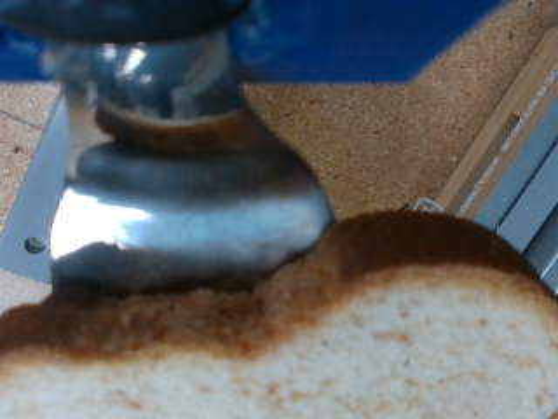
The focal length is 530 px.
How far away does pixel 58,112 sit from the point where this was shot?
About 17.9 cm

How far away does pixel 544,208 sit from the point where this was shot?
About 20.1 cm

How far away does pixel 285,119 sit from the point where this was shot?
About 25.2 cm

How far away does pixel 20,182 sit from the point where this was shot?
About 25.0 cm

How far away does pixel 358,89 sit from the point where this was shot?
About 25.0 cm

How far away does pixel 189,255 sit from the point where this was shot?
About 8.9 cm

